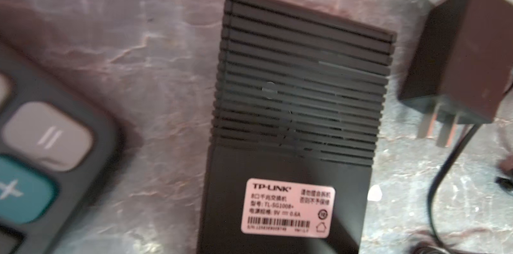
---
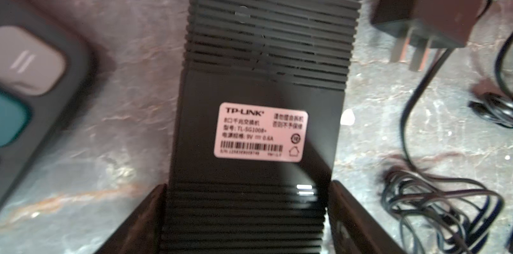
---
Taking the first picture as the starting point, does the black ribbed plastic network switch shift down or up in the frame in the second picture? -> up
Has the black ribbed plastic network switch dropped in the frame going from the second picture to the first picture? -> yes
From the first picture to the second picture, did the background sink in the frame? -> no
